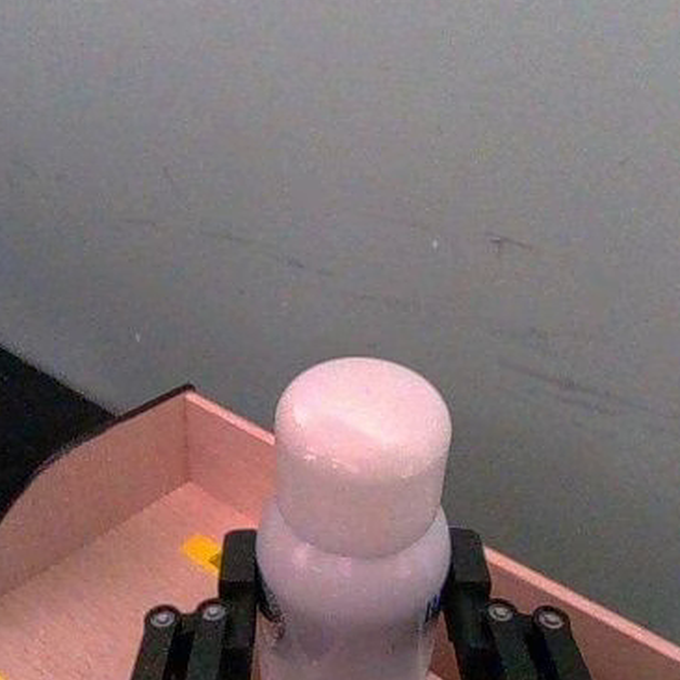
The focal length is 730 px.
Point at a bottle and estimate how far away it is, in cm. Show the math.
Position in the image: (352, 541)
Edges: (257, 536), (448, 539)
Size in pixels = sqrt((448 - 257)^2 + (539 - 536)^2) = 191 px
True size ≈ 3.8 cm
Depth = focal length * true size / size in pixels = 730 * 3.8 / 191 = 14.5 cm
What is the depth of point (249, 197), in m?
0.419
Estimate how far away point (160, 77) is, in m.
0.431
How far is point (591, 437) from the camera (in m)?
0.335
